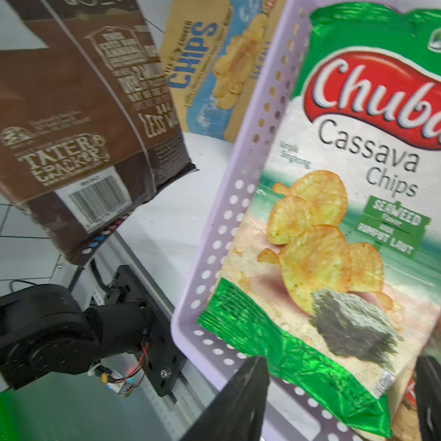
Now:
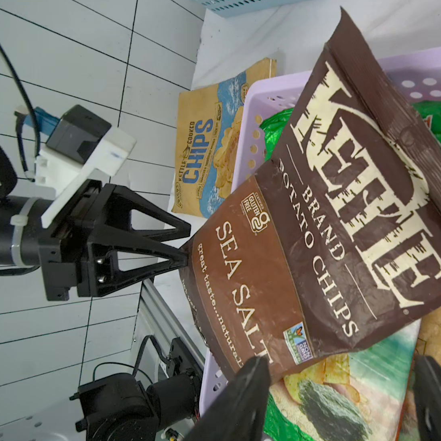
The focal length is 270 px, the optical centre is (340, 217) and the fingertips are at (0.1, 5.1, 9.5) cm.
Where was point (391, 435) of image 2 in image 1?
[425, 340]
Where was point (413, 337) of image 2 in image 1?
out of view
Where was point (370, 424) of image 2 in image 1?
[401, 332]
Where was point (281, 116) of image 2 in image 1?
[334, 11]
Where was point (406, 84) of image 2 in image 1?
out of view
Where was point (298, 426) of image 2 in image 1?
[302, 340]
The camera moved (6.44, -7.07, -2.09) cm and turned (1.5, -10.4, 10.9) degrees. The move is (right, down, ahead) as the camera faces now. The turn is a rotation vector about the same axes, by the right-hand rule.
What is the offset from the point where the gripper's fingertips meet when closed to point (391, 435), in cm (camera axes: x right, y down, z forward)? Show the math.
In image 1: (425, 340)
Lens distortion: small
Corrected for the turn = (425, 340) rotated by (-1.5, 10.4, -10.9) degrees = (510, 335)
Disparity in x = 510 - 391 = 119 px
Pixels from centre = 510 - 340 = 170 px
Depth = (focal length * move right - pixels from centre * move ahead) / disparity = (270 * 6.44 - 170 * (-2.09)) / 119 = (1738.8 - (-355.3)) / 119 = 2094.1 / 119 = 17.6 cm
Right of the camera: about 3.3 cm
Down from the camera: about 13.4 cm
From the fingertips = (right, down, depth) - fingertips = (3.3, 13.4, 17.6) - (0.1, 5.1, 9.5) = (3.2, 8.3, 8.1) cm
Between the fingers? no
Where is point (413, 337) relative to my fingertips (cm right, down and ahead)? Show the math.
In image 1: out of view, so can't triangulate
Depth by eye: about 17.6 cm
Right of the camera: about 4.8 cm
Down from the camera: about 7.4 cm
From the fingertips = (right, down, depth) - fingertips = (4.8, 7.4, 17.6) - (0.1, 5.1, 9.5) = (4.7, 2.3, 8.1) cm
Between the fingers? no
